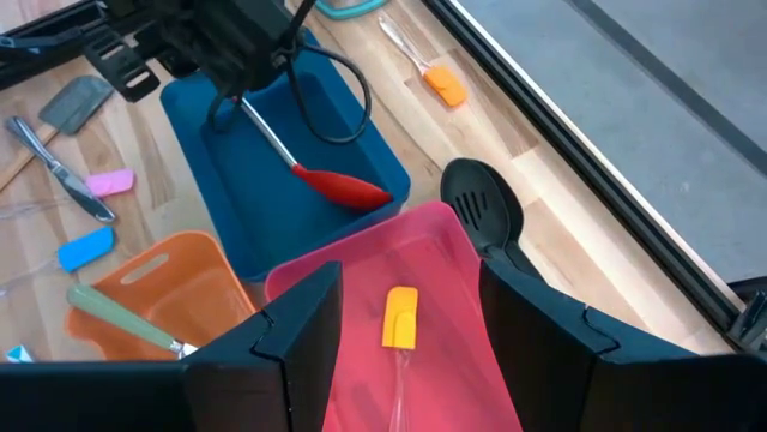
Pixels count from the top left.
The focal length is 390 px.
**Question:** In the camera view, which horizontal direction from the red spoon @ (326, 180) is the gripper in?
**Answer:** right

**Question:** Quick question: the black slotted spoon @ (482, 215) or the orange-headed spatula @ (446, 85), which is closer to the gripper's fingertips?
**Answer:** black slotted spoon

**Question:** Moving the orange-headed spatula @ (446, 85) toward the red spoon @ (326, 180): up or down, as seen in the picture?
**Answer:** down

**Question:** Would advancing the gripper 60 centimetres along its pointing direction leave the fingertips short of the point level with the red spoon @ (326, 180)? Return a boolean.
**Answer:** false

